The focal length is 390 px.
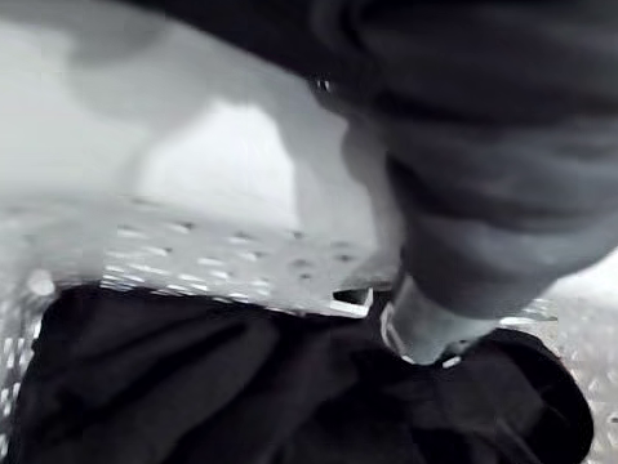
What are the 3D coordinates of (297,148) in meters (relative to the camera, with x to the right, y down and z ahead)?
(-0.002, -0.014, 0.069)

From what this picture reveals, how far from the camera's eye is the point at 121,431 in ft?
0.440

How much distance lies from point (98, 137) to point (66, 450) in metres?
0.119

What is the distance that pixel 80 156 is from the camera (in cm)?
6.6

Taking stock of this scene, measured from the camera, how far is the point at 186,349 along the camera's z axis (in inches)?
6.00

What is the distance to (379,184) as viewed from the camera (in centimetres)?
7.2

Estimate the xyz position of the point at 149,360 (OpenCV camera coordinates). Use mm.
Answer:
(-61, 49, 150)

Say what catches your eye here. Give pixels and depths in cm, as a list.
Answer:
- black cloth (241, 453): 13.5 cm

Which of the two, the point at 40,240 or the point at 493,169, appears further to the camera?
the point at 40,240

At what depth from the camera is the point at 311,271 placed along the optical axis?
0.101 m

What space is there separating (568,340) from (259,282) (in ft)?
0.479

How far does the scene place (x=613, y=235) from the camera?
63 millimetres

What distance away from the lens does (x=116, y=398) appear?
143 millimetres

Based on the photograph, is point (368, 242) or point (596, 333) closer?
point (368, 242)

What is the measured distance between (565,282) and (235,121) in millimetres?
93

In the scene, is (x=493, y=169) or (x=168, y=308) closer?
(x=493, y=169)

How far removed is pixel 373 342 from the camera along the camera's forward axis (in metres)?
0.169
